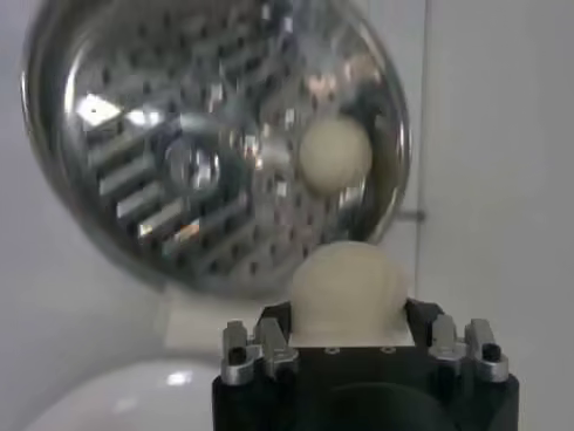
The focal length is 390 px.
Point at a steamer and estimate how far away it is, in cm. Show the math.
Position in the image: (96, 187)
Edge pixels: (34, 149), (409, 149)
Span in pixels = 409 - 34 = 375 px
Physical span ≈ 28.7 cm
Depth = focal length * physical span / span in pixels = 390 * 28.7 / 375 = 29.8 cm
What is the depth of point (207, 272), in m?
0.341
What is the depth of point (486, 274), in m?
0.509
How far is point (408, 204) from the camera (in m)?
0.628
